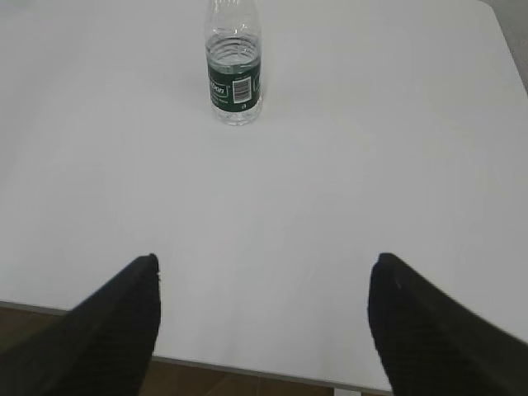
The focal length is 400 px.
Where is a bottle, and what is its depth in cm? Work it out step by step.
Pixel: (232, 22)
Edges: (208, 62), (260, 62)
Apparent size = 260 - 208 = 52 px
Physical size: about 5.3 cm
Distance from the camera = focal length * physical size / apparent size = 400 * 5.3 / 52 = 40.8 cm
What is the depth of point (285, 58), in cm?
54.9
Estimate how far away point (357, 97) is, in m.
0.502
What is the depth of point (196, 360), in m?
0.310
